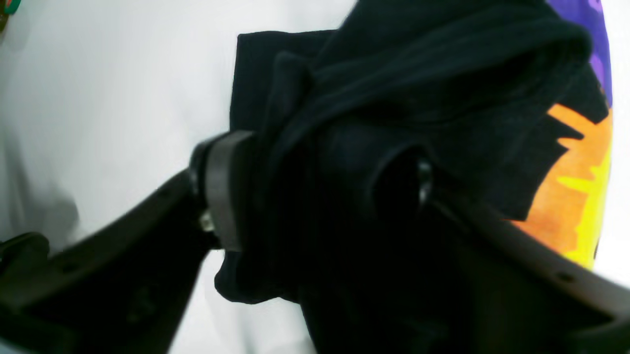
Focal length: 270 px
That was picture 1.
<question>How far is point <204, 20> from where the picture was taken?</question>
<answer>around 22.0 cm</answer>
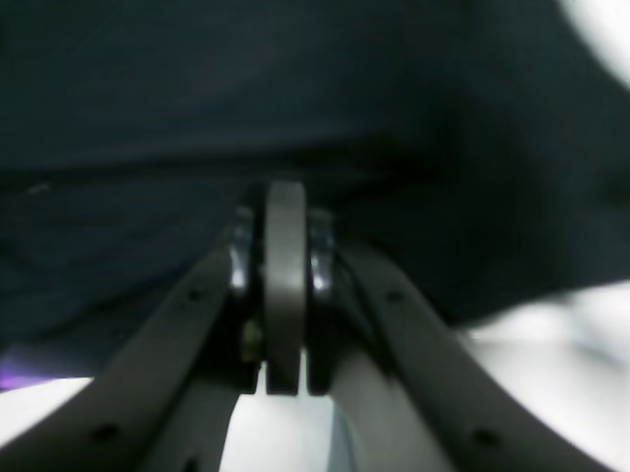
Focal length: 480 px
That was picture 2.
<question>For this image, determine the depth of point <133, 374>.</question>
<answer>around 6.6 cm</answer>
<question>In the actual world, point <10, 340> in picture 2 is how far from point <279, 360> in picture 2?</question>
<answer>around 15.1 cm</answer>
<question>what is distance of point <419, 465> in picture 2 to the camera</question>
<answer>around 6.2 cm</answer>
